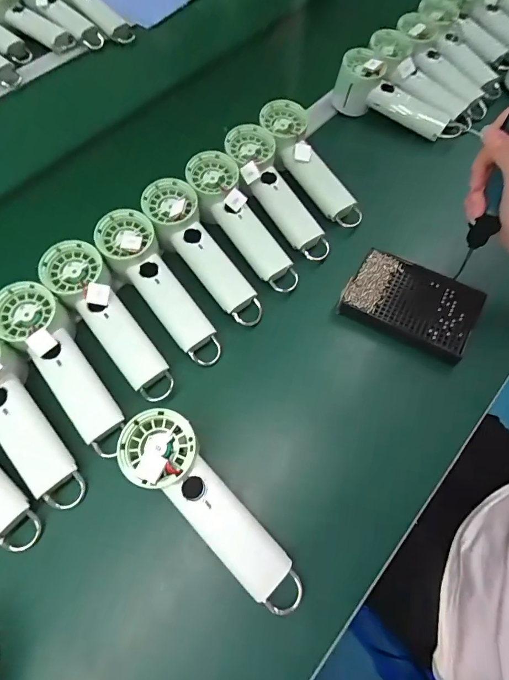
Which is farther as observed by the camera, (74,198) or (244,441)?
(74,198)

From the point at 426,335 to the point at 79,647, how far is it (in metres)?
0.43

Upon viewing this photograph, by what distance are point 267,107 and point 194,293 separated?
26.9 centimetres

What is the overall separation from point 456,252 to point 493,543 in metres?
0.44

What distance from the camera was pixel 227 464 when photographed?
0.40m

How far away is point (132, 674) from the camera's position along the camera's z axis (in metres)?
0.32

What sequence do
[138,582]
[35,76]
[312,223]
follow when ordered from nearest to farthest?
1. [138,582]
2. [312,223]
3. [35,76]

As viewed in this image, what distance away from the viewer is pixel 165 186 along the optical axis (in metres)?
0.45

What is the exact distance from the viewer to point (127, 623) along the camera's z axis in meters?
0.34

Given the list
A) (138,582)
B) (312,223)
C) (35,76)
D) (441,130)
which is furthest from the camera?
(35,76)

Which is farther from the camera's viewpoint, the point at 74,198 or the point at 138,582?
the point at 74,198

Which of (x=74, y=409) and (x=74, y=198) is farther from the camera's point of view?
(x=74, y=198)

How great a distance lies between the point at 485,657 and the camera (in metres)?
0.37

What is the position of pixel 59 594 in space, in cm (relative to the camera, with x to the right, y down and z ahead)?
(-17.1, 22.3, 33.5)

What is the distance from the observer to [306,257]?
0.46 metres

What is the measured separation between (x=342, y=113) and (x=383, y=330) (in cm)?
36.7

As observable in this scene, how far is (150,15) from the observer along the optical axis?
0.89 meters

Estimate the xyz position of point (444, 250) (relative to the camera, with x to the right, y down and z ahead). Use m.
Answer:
(0.320, -0.150, 0.643)

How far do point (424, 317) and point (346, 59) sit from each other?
390mm

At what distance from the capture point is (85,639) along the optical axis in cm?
32.4

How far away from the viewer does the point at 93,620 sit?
333mm

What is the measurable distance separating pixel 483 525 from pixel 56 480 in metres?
0.45

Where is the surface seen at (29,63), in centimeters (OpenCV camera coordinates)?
(-38.6, -47.3, 65.6)
